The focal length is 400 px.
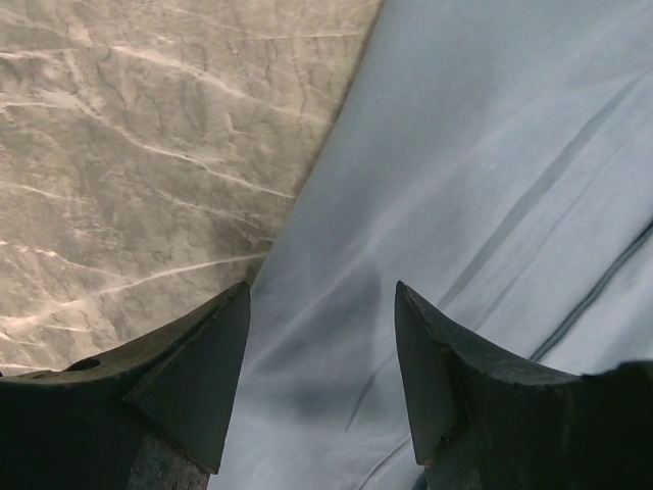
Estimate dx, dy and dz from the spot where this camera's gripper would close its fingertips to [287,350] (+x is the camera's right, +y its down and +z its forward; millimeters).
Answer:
(-16, 31, 34)

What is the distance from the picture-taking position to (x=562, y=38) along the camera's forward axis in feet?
0.443

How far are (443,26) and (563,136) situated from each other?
65 mm

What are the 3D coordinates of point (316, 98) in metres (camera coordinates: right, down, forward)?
(-0.006, -0.049, 0.137)

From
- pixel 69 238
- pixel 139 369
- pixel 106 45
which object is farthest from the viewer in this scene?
pixel 69 238

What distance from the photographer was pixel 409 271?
0.179 meters

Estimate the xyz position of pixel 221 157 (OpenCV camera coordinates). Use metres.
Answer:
(-0.040, -0.030, 0.142)

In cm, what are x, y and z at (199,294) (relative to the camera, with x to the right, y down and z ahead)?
(-5.6, 2.1, 16.7)

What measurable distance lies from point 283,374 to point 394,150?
0.378 ft

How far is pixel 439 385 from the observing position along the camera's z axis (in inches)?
3.26

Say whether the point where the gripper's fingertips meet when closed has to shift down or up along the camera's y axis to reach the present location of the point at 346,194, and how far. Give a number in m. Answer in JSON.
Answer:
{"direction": "up", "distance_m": 0.037}

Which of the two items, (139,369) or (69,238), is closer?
(139,369)

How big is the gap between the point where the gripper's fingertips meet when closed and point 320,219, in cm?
2.9

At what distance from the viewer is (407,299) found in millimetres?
124

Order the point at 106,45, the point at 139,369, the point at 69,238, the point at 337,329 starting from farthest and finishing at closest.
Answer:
the point at 337,329, the point at 69,238, the point at 106,45, the point at 139,369

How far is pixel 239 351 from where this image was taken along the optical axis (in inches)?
5.19

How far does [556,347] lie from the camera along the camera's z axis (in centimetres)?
21.7

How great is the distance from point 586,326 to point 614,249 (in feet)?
0.159

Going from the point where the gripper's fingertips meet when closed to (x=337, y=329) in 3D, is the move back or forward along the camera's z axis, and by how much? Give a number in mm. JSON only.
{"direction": "forward", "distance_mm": 36}

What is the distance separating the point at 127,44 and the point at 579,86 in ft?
0.504

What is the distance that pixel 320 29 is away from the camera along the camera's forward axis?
0.416 ft

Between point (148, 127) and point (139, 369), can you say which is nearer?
point (139, 369)

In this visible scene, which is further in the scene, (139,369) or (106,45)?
(106,45)

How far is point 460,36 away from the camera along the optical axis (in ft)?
0.431

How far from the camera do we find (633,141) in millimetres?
159

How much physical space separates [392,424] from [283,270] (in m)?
0.123

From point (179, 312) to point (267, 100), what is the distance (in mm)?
95
